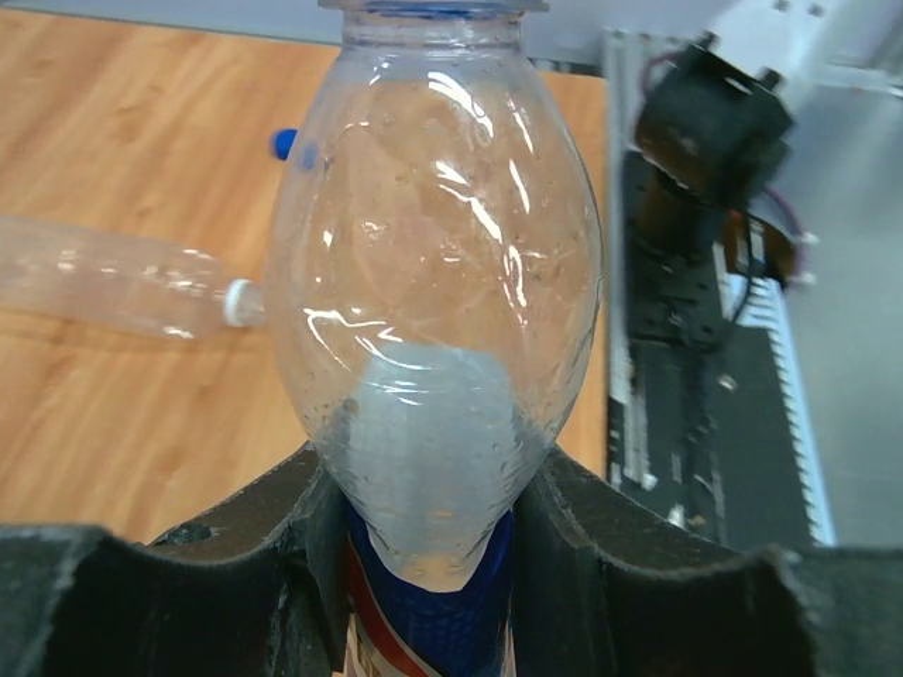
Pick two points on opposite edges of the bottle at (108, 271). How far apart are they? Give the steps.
Real size ≈ 6.1 cm
Edge pixels: (98, 324), (116, 232)
Size in the image = √((116 − 98)² + (324 − 232)²) = 94 px
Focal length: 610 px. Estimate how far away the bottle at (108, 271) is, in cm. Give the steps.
Distance from the camera = focal length × real size ÷ size in the image = 610 × 6.1 ÷ 94 = 39.6 cm
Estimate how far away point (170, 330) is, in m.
0.397
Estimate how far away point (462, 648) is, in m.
0.101
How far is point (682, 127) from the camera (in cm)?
36.8
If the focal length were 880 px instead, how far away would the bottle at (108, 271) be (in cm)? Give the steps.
Distance from the camera = focal length × real size ÷ size in the image = 880 × 6.1 ÷ 94 = 57.1 cm
